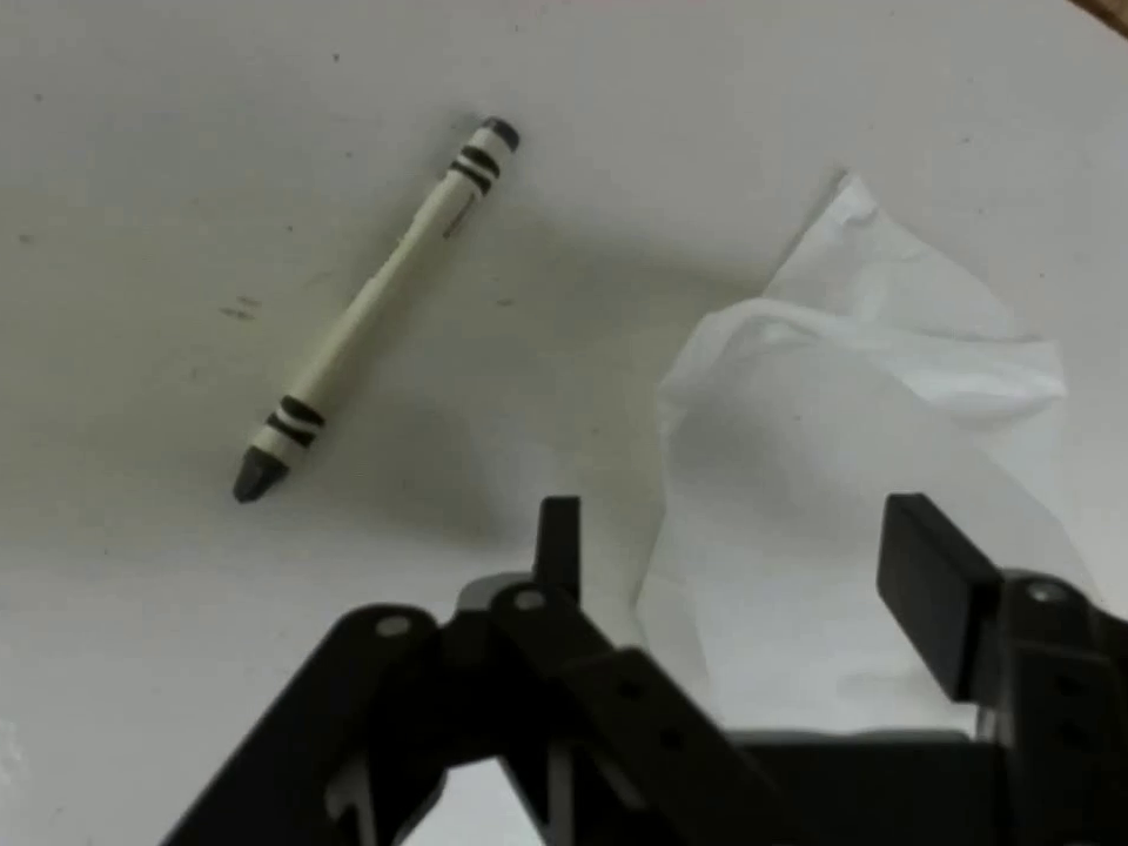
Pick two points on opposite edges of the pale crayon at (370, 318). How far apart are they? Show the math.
True size: about 9.0 cm
Endpoints: (239, 501), (510, 124)
Apparent size = sqrt((510 - 239)^2 + (501 - 124)^2) = 464 px
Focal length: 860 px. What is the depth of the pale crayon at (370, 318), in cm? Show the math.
Distance = focal length * true size / apparent size = 860 * 9.0 / 464 = 16.7 cm
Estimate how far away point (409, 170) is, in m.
0.170
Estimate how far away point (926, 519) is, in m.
0.149
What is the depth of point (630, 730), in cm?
8.8
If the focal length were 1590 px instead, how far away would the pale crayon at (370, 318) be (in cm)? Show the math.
Distance = focal length * true size / apparent size = 1590 * 9.0 / 464 = 30.8 cm
